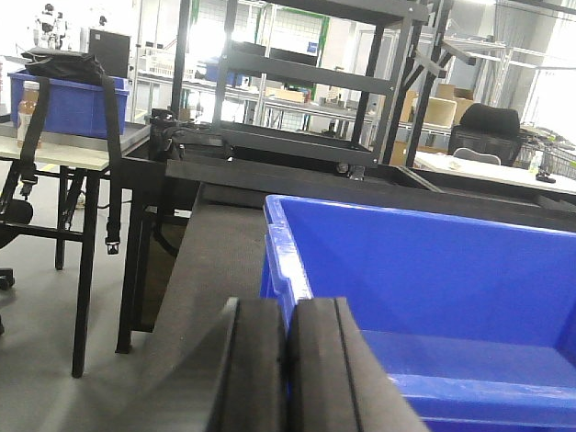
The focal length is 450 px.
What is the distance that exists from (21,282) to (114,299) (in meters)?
0.456

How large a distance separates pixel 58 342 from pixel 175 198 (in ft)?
2.591

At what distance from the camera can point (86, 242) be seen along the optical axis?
4.704ft

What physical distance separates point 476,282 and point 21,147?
1.245 metres

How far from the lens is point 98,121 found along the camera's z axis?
1.469m

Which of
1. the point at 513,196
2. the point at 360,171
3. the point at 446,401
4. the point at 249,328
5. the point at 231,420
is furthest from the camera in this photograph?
the point at 513,196

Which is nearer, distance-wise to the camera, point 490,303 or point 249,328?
point 249,328

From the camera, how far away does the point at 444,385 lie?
0.802ft

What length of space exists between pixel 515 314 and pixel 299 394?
2.073 ft

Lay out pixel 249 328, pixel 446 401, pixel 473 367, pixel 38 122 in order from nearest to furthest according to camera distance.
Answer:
pixel 249 328
pixel 446 401
pixel 473 367
pixel 38 122

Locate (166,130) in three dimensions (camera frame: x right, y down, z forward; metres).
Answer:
(-0.388, -0.275, 1.443)

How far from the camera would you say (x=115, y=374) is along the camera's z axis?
65.52 inches

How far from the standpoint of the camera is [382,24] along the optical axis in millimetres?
1996

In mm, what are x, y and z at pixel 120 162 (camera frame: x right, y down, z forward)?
(-518, -167, 1401)

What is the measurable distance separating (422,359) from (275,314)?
1.675 ft

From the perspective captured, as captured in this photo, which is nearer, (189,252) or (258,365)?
(258,365)

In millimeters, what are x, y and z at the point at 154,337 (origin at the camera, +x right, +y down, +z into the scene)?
(-155, 142, 535)

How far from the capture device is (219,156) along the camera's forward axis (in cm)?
162.3

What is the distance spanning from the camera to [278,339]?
0.310 feet

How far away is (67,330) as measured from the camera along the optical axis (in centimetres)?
186.7

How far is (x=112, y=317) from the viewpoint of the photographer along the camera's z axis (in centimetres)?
200.5

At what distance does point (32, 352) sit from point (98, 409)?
1.365 feet

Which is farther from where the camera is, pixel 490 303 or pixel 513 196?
pixel 513 196
